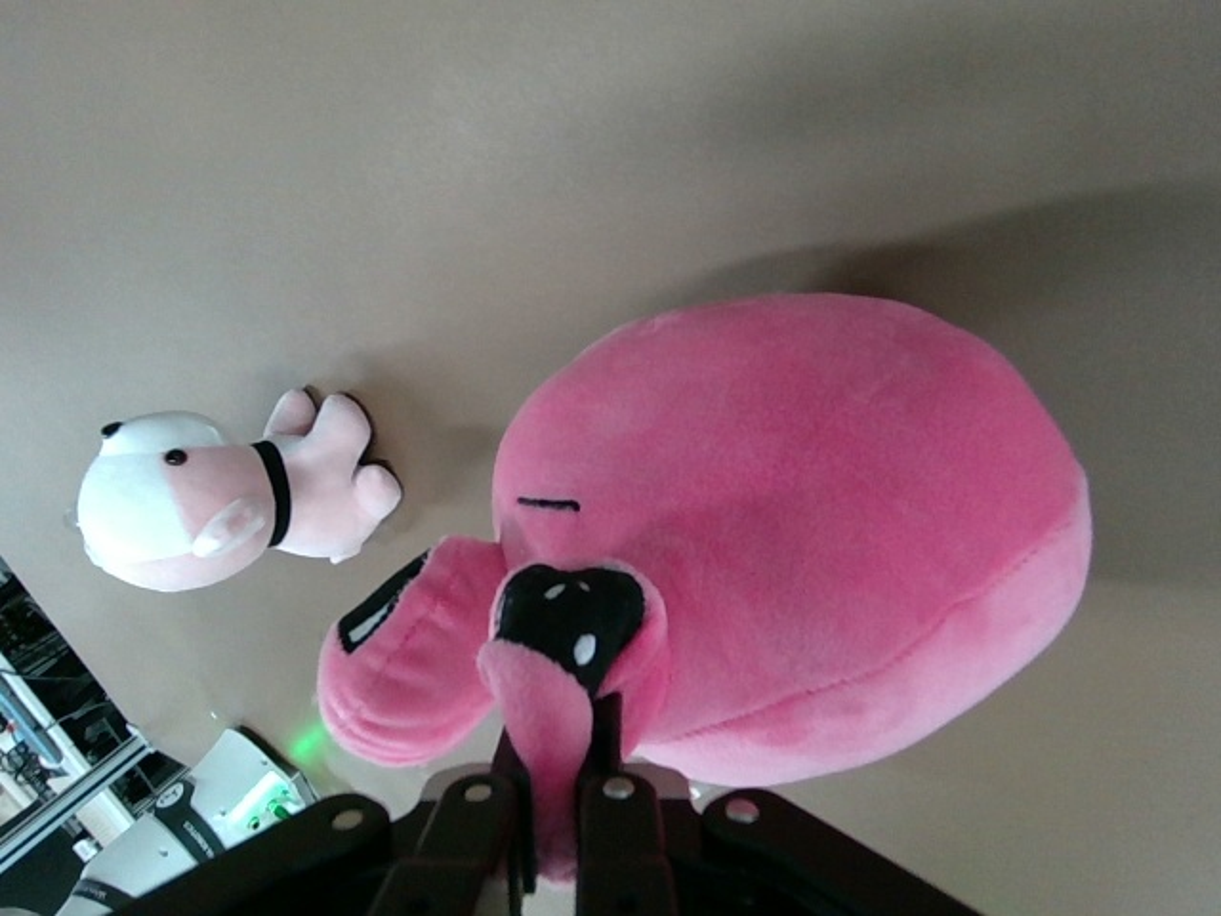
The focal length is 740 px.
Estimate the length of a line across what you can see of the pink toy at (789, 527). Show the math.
Actual size ≈ 18.7 cm
Opposite edges: (324, 704), (1053, 428)
Size in pixels = √((1053 - 324)² + (704 - 428)²) = 779 px
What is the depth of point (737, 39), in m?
0.274
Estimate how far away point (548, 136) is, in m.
0.335
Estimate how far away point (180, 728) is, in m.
1.342
